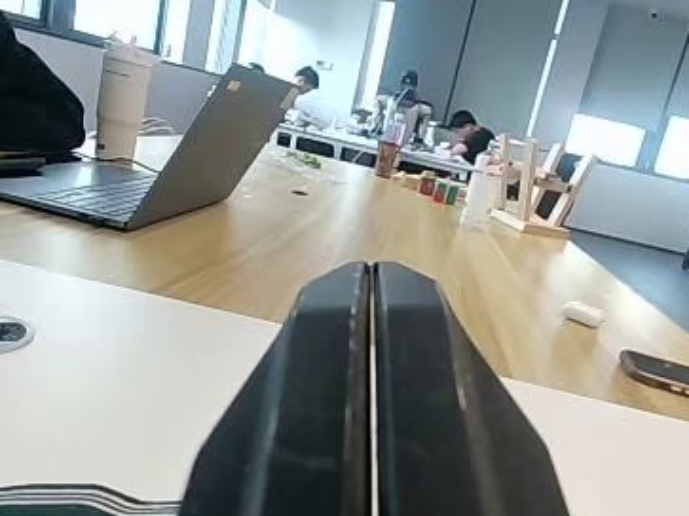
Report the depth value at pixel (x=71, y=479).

I'd estimate 28.3 centimeters.

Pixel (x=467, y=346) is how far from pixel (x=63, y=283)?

About 48.1 centimeters, straight-line.

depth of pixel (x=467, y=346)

Roughly 7.1 centimeters.

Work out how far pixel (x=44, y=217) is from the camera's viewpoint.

I'd say 69.9 centimeters.

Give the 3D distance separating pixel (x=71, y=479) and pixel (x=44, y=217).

Approximately 49.8 centimeters.

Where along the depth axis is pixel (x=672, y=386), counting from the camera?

It's 59.6 centimeters away.

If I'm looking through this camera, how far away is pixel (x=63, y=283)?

I'd estimate 48.3 centimeters.

